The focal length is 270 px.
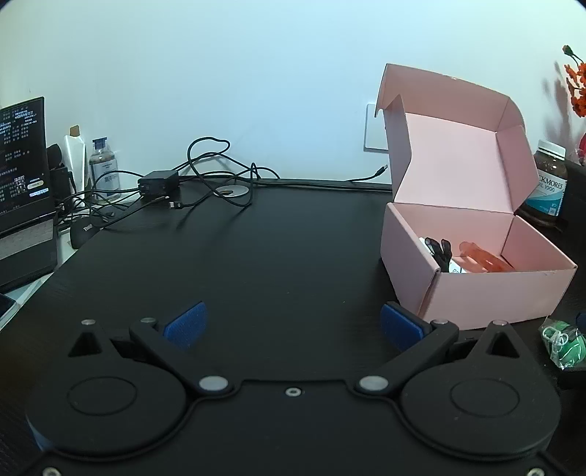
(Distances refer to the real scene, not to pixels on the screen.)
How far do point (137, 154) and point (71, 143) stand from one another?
202 mm

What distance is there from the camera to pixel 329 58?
0.438 metres

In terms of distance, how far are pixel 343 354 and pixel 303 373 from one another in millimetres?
31

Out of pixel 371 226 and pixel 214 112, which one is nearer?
pixel 371 226

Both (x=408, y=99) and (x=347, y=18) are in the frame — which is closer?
(x=408, y=99)

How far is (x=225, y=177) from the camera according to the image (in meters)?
0.511

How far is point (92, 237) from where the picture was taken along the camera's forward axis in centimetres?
29.8

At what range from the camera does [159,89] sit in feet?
1.515

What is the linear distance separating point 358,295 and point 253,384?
17.9 cm

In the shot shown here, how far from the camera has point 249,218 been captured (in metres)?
0.360

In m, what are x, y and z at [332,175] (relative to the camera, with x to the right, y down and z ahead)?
(0.077, -0.127, 0.539)

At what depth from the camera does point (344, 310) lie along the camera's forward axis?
8.22 inches

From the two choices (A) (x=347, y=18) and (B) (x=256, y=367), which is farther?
(A) (x=347, y=18)

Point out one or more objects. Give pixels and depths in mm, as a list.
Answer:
- bare desk (274, 256): 278 mm
- open pink box (476, 289): 156 mm

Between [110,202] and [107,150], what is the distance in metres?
0.133

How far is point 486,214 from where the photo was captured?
0.819ft

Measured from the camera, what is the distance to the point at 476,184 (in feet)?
0.839

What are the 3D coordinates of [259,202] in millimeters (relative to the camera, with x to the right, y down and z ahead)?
(-53, -55, 413)
